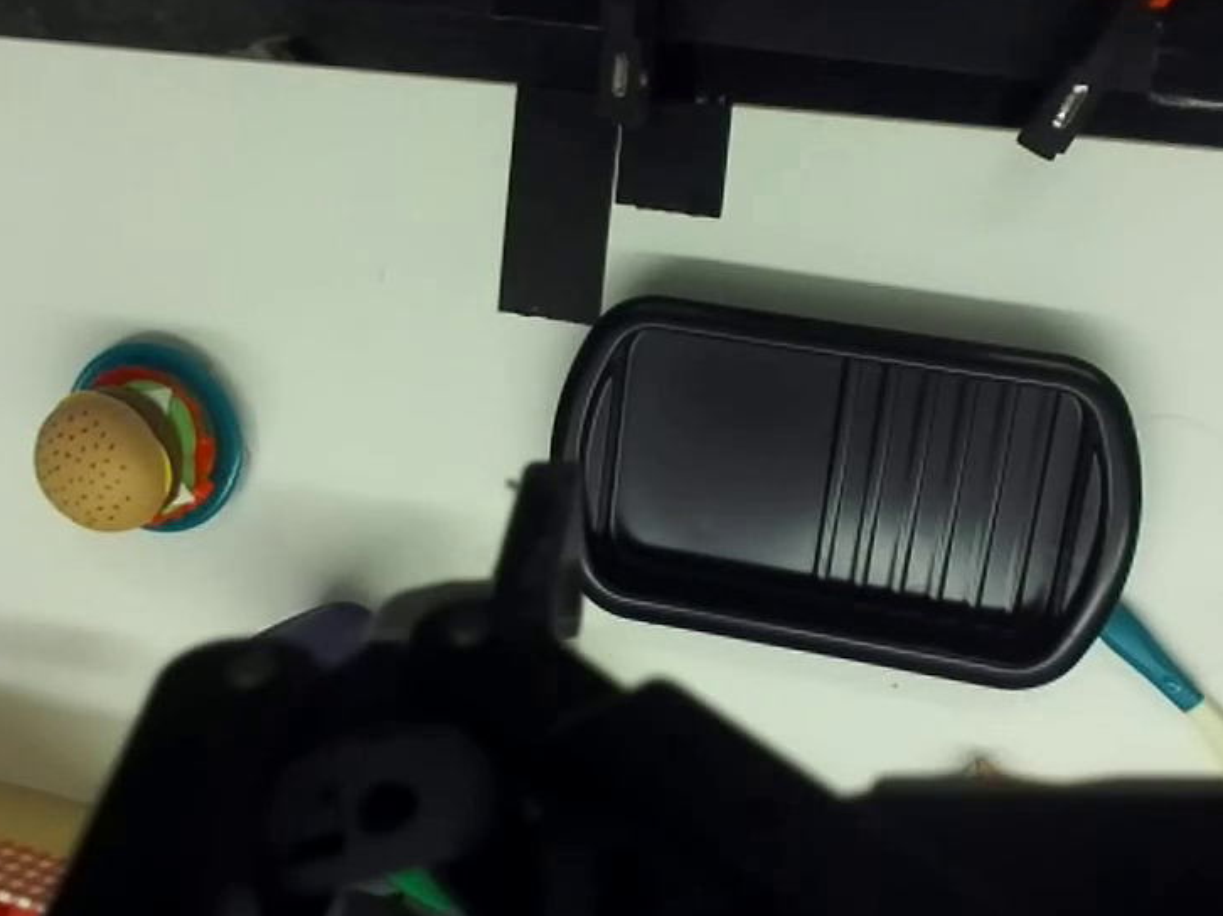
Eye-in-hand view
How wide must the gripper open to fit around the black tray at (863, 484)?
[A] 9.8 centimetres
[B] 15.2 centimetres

[B] 15.2 centimetres

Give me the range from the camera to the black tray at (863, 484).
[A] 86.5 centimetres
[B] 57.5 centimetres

[B] 57.5 centimetres

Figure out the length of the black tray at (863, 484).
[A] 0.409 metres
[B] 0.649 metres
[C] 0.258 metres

[C] 0.258 metres

